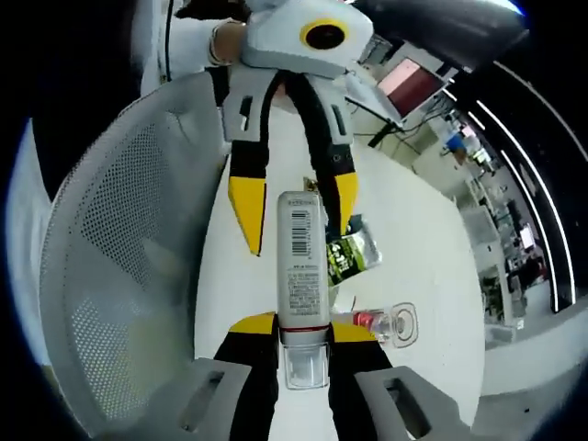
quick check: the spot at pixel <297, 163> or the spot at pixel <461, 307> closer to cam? The spot at pixel <297, 163> is nearer the lens.
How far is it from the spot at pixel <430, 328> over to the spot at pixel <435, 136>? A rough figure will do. About 339 cm apart.
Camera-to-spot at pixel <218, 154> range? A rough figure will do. It's 29 cm away.
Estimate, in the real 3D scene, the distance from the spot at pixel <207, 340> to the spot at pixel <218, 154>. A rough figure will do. About 29 cm apart.
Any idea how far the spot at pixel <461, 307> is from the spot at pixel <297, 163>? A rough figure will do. My estimate is 75 cm.
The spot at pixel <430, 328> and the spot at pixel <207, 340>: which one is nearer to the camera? It's the spot at pixel <207, 340>.
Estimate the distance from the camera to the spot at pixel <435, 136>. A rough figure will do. 249 cm.
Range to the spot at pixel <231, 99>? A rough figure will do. Roughly 9 cm.
